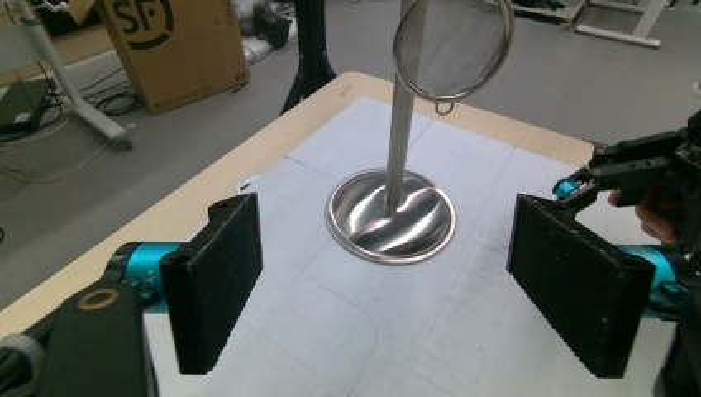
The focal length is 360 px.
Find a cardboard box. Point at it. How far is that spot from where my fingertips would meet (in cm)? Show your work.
Where the fingertips would meet: at (381, 222), depth: about 11.4 cm
Cardboard box: at (176, 37), depth: about 154.0 cm
Forward = object depth - fingertip depth = 154.0 - 11.4 = 142.6 cm
Right of the fingertips: about -76.5 cm
Down from the fingertips: about -70.5 cm
Straight-line distance = sqrt(forward^2 + right^2 + down^2) = sqrt(142.6^2 + (-76.5)^2 + (-70.5)^2) = 176.5 cm
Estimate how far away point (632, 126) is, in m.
1.659
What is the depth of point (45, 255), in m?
1.113
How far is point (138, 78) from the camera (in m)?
1.545
